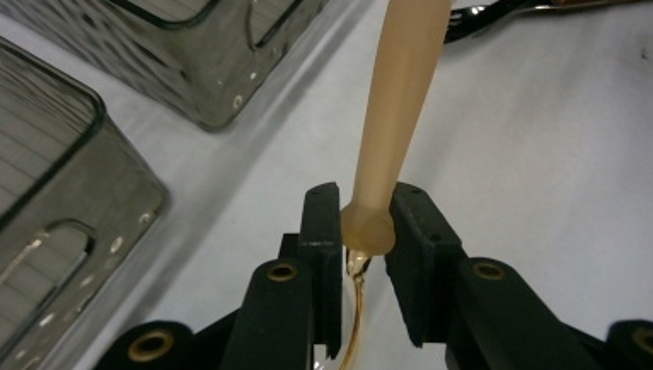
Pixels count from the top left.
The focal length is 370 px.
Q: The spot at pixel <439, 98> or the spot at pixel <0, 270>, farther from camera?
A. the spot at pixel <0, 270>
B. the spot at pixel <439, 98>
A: B. the spot at pixel <439, 98>
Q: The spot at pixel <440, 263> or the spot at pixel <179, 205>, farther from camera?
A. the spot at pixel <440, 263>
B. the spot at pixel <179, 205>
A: B. the spot at pixel <179, 205>
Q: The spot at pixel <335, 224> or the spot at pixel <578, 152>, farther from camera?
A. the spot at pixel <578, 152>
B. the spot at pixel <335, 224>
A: A. the spot at pixel <578, 152>
